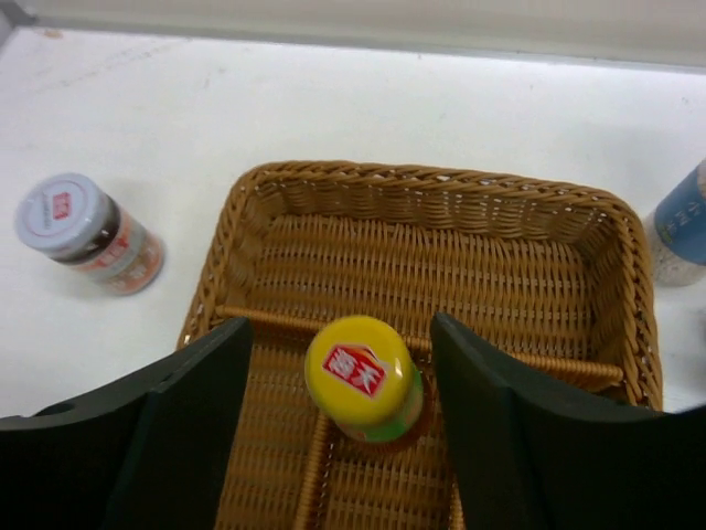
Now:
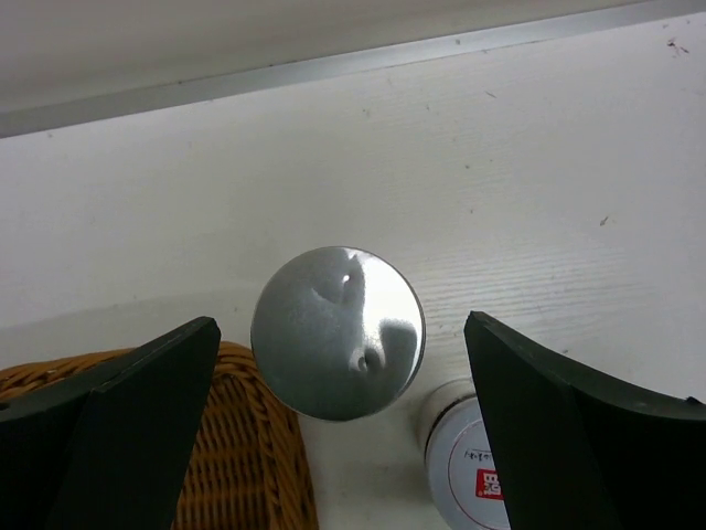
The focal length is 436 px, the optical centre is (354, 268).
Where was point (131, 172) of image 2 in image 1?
[482, 93]
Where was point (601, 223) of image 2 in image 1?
out of view
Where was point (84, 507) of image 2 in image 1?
on the gripper
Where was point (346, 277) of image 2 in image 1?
out of view
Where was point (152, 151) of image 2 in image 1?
[502, 84]
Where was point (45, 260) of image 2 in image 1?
[401, 131]
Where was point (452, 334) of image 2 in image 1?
out of view
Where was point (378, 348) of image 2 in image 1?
out of view
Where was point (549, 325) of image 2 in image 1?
out of view
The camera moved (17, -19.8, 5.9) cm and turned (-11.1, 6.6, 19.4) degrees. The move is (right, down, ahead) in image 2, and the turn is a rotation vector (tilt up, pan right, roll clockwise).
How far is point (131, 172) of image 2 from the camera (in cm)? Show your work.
In image 1: (482, 93)
Lens distortion: small
Without the rotation = (482, 93) rotated by (11.1, -6.6, -19.4) degrees = (355, -37)
Disparity in x = 355 - 131 = 224 px
Pixels from centre = 355 - 354 = 1 px
Depth = (focal length * move right - pixels from centre * move ahead) / disparity = (436 * 17 - 1 * 5.9) / 224 = (7412 - 5.9) / 224 = 7406.1 / 224 = 33.1 cm
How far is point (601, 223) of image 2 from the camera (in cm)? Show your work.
In image 1: out of view, so can't triangulate
Depth by eye ~ 28.5 cm
